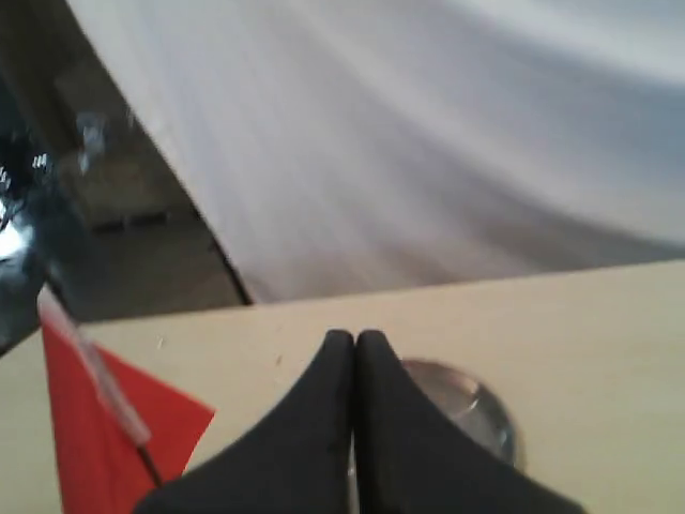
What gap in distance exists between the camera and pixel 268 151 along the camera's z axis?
119.4 cm

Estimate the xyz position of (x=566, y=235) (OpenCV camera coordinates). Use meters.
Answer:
(0.450, -0.001, 1.060)

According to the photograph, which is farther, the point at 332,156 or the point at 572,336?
the point at 332,156

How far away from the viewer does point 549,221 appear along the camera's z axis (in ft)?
3.477

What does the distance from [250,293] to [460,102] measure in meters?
0.762

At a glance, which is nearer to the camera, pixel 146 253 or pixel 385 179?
pixel 385 179

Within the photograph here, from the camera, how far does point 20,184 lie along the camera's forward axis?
508.3 centimetres

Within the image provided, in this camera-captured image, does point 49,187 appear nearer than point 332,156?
No

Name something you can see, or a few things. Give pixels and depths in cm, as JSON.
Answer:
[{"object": "flag", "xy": [102, 439], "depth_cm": 34.9}, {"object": "tray", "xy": [471, 411], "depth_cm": 50.5}]

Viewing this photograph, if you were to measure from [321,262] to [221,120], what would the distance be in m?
0.410

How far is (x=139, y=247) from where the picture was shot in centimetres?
411.5

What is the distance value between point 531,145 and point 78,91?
4332mm

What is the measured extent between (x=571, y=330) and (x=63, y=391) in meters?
0.493

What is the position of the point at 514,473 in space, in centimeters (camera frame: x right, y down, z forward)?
(2.1, 2.9, 6.4)

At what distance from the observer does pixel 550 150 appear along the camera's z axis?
999 millimetres

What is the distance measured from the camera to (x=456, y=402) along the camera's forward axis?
1.714 feet

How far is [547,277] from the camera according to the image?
69.4cm

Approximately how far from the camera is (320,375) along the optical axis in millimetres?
93
